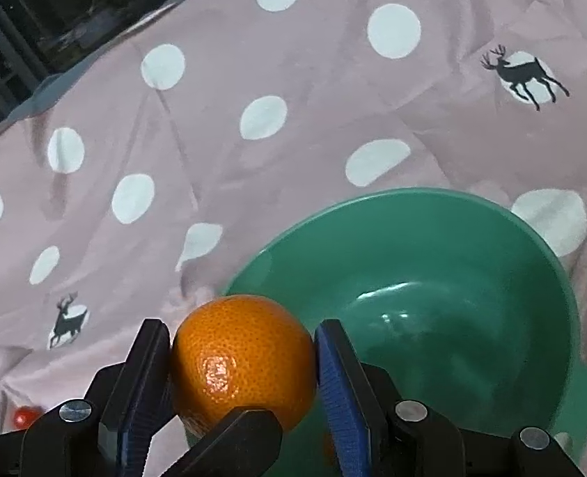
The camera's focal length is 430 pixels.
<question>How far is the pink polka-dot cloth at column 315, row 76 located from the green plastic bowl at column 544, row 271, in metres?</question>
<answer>0.397 m.</answer>
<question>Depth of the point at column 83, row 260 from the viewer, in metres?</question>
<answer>0.520 m.</answer>
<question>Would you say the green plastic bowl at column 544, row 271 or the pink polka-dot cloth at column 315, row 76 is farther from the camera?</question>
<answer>The pink polka-dot cloth.</answer>
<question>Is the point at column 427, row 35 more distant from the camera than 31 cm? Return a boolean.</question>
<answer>True</answer>
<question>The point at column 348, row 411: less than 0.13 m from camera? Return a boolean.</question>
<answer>True</answer>
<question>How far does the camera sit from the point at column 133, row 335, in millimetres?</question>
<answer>352 mm.</answer>
